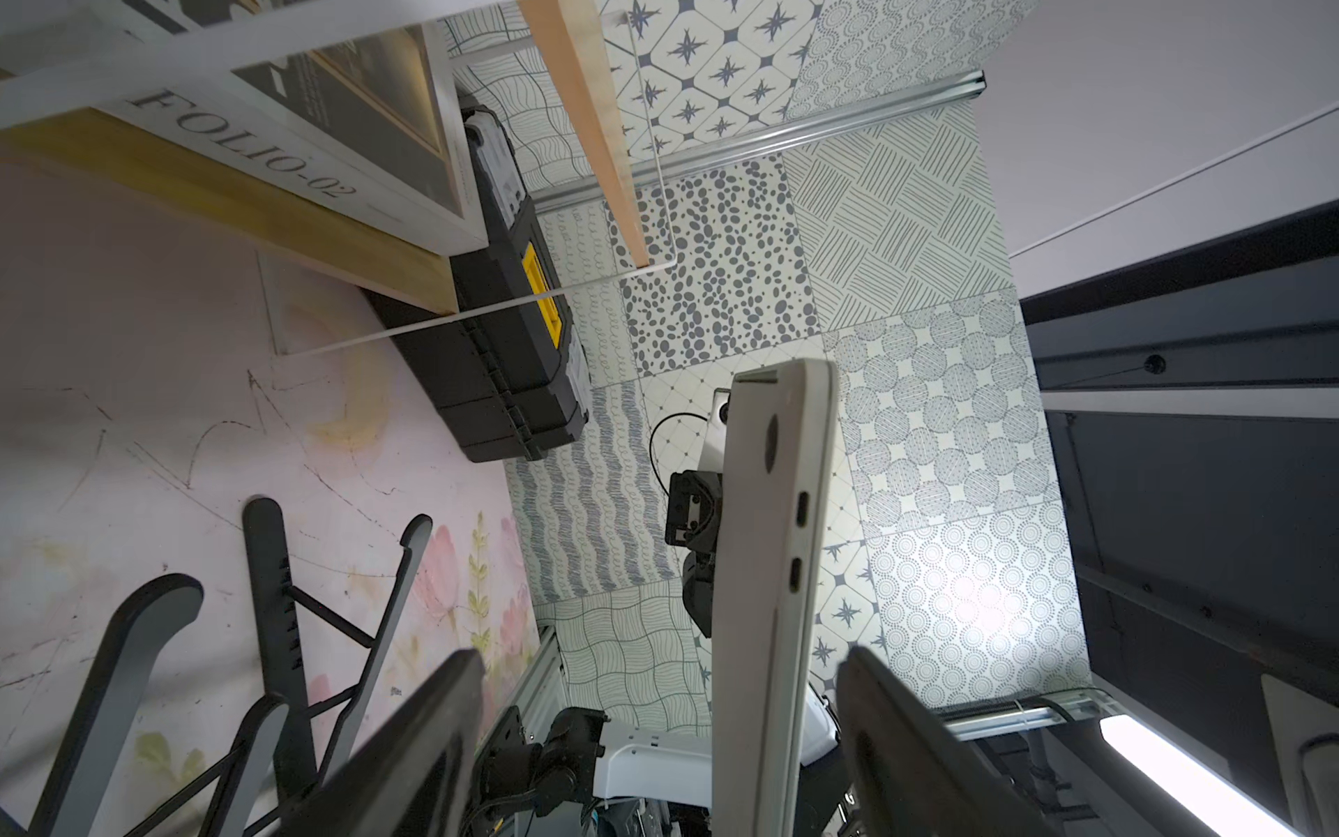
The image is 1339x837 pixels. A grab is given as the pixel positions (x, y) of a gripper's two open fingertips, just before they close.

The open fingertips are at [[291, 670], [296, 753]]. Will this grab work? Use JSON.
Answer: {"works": true}

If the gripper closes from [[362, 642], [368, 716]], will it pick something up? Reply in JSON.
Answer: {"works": false, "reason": "finger_hits_object"}

